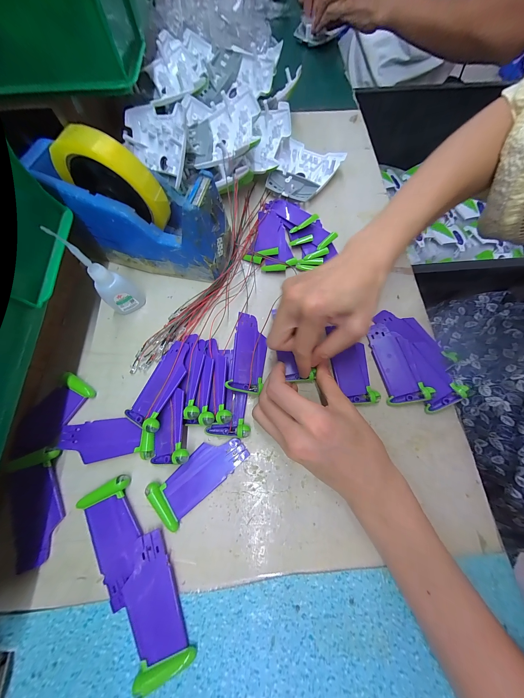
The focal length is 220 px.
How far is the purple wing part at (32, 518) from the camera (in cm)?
19.7
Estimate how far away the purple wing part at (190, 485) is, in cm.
20.8
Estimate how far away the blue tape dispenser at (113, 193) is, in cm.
24.1
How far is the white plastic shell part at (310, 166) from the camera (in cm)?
33.7
